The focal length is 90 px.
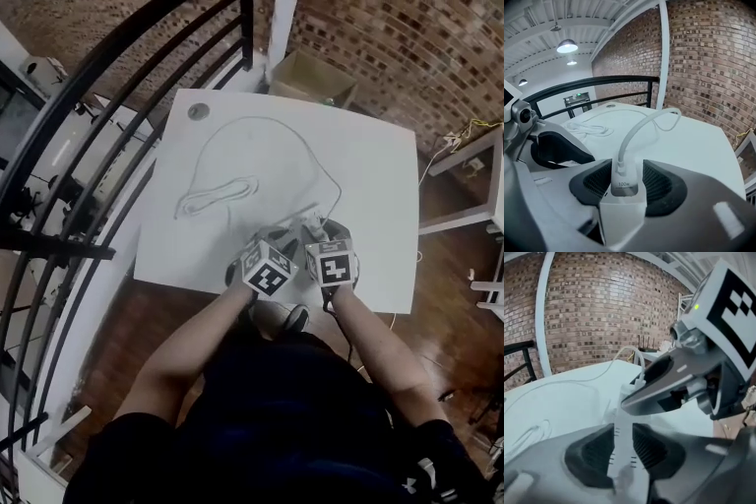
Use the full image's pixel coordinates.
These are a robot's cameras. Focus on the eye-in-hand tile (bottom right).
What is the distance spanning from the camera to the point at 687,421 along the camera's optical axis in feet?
0.59

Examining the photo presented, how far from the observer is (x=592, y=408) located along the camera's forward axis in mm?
193

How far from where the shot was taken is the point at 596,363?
3.645 feet

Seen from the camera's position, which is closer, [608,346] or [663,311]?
[608,346]

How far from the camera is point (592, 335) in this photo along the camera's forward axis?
940 millimetres

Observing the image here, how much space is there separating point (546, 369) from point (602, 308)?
0.99 m

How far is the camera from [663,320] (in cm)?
131.3

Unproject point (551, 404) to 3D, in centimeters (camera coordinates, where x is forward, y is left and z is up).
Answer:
(17.3, 21.6, -7.4)

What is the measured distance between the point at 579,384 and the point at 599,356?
89.9 cm

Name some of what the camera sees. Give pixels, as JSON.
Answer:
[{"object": "white power strip", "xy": [620, 436]}]

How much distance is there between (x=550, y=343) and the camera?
0.72m

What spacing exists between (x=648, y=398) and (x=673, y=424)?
0.492 ft

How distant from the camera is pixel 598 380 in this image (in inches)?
12.93

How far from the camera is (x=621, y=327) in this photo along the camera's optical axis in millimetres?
1064

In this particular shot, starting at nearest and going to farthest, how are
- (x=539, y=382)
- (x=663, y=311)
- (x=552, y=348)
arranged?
(x=539, y=382) < (x=552, y=348) < (x=663, y=311)

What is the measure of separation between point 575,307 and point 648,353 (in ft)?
3.47

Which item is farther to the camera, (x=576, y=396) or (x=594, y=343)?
(x=594, y=343)

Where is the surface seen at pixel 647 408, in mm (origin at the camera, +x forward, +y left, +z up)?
(93, -20, -35)
